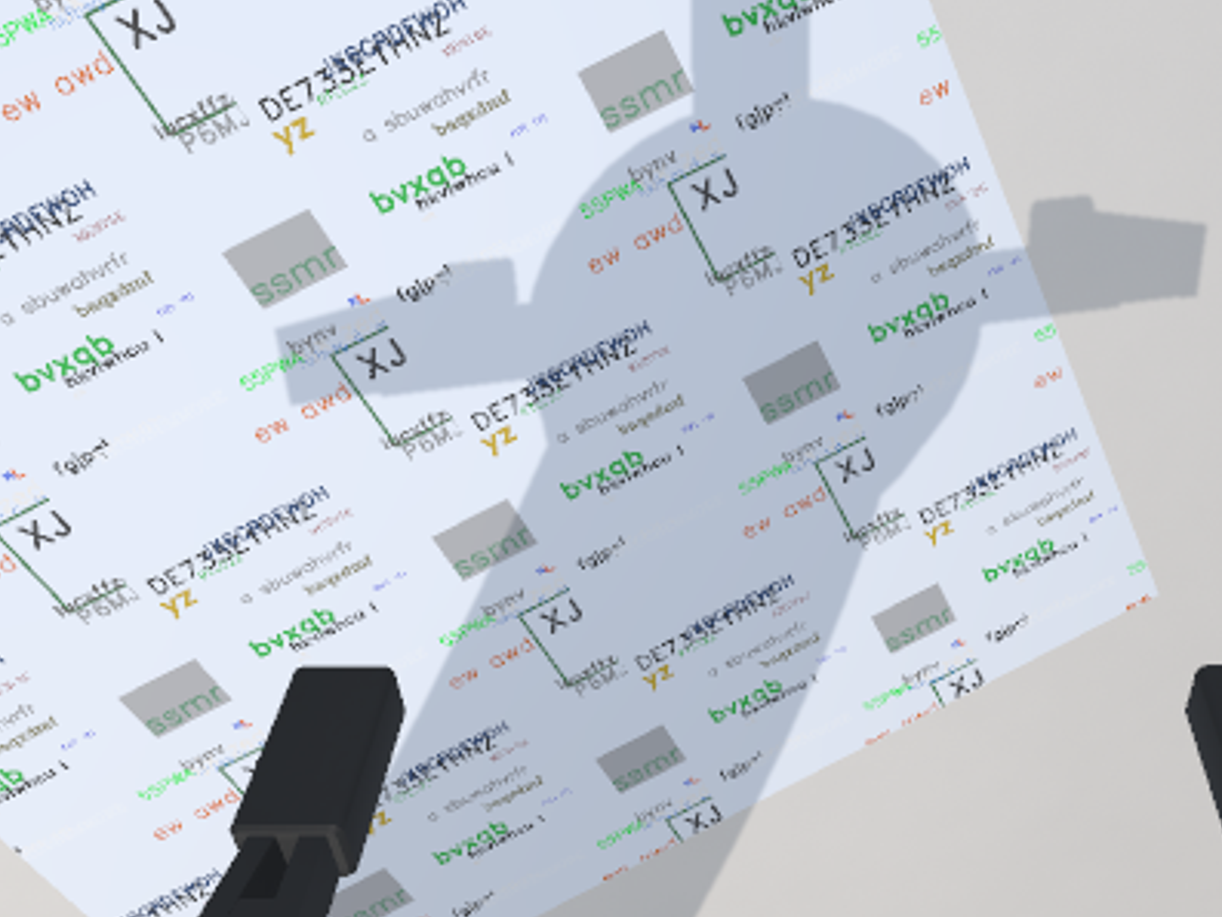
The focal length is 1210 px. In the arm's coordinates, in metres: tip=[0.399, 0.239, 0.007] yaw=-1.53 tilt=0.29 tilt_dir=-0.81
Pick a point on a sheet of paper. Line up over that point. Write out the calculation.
Sheet of paper: pixel (383, 220)
Spot straight below the gripper: (672, 316)
Gap right in the image ≈ -0.045 m
Gap up in the image ≈ 0.022 m
Image right, in the arm's axes = (cos(yaw), sin(yaw)) = (cos(-1.53), sin(-1.53)) = (0.041, -0.999)
Image up, in the arm's axes = (-sin(yaw), cos(yaw)) = (0.999, 0.041)
Move = gap right × image right + gap up × image up = -0.045 × (0.041, -0.999) + 0.022 × (0.999, 0.041) = (0.020, 0.046) m
Target = tip + move = (0.399, 0.239) + (0.020, 0.046) = (0.419, 0.285) m
Length of the move = √(0.020² + 0.046²) = 0.050 m
Lined up to begin with (within 0.02 m)? 0.050 ≥ 0.02, so no
